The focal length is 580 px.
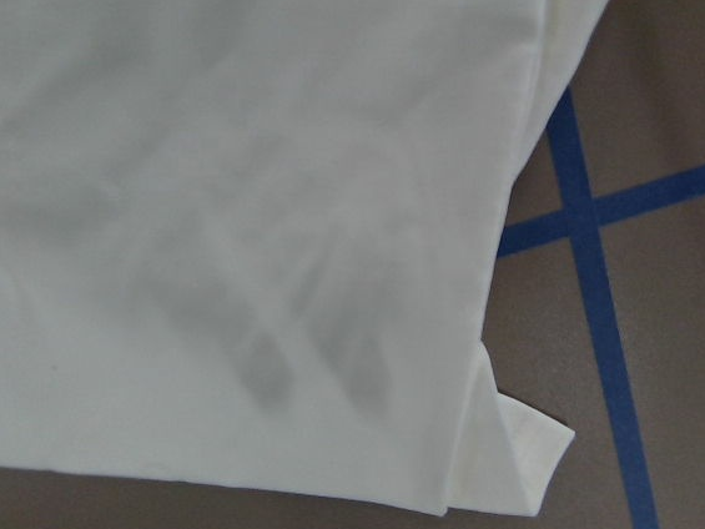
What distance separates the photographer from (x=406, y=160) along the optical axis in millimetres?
179

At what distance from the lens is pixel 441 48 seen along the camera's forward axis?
169 millimetres

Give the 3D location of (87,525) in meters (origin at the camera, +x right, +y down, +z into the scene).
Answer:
(-0.101, 0.100, 0.222)

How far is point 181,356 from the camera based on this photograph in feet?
0.647

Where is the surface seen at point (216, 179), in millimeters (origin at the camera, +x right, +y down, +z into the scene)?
(-43, -27, 184)

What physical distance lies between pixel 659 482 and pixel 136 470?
18.9 cm

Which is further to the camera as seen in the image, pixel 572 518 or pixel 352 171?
pixel 572 518

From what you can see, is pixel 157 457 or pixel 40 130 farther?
pixel 157 457

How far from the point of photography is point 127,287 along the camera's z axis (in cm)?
19.4

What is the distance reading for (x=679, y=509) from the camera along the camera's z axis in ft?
0.694

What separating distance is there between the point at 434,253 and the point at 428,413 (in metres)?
0.056

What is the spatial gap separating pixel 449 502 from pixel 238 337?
0.095 meters

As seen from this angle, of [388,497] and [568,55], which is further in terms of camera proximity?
[388,497]

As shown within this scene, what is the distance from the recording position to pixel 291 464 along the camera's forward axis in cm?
20.3

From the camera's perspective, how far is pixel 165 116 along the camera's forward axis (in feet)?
0.588

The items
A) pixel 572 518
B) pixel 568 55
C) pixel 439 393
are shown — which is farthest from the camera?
pixel 572 518

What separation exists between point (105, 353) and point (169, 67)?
0.097 meters

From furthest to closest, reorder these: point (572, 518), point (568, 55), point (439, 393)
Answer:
point (572, 518), point (439, 393), point (568, 55)

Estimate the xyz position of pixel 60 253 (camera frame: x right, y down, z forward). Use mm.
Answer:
(-97, -4, 192)

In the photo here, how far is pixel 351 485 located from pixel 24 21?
182mm

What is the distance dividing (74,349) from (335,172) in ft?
0.356

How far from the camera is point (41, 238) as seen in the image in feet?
0.625

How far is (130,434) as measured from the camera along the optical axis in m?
0.203
